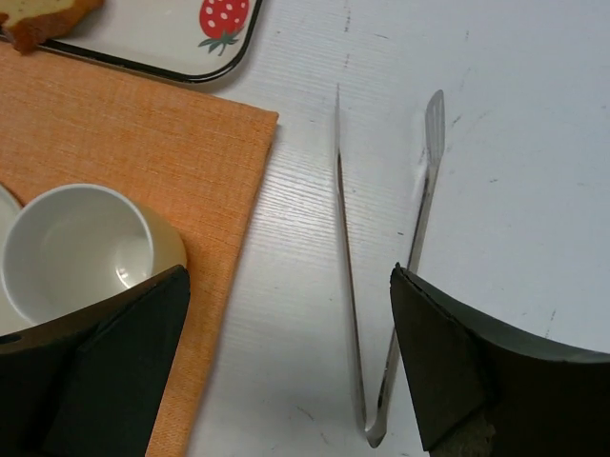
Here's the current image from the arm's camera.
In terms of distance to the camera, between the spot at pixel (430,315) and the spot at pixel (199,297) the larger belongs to the spot at pixel (199,297).
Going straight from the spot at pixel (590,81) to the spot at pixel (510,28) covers 3.3 in.
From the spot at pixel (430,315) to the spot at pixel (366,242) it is 7.9 in.
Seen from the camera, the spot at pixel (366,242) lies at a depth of 11.9 in.
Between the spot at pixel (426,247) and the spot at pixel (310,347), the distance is 4.9 in.
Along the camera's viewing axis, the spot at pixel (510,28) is 12.9 in out.
